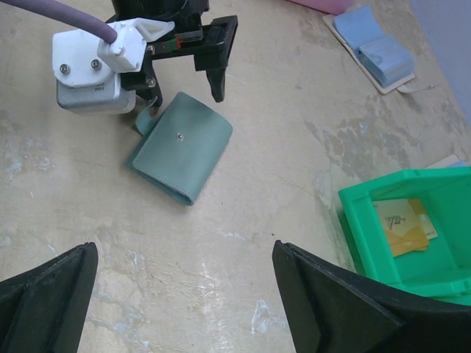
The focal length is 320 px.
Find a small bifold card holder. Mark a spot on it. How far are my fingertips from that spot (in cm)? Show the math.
Where the fingertips would meet: at (184, 258), depth ~ 14.6 cm
Small bifold card holder: at (178, 151), depth ~ 31.5 cm
Forward = object depth - fingertip depth = 31.5 - 14.6 = 16.9 cm
Right of the fingertips ~ -0.9 cm
Down from the fingertips ~ -6.4 cm
Straight-line distance = sqrt(forward**2 + right**2 + down**2) = sqrt(16.9**2 + (-0.9)**2 + (-6.4)**2) = 18.1 cm
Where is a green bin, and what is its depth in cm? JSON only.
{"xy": [451, 193], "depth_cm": 39.5}
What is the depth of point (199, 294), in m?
0.295
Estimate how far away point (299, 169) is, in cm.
38.6
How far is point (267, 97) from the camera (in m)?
0.414
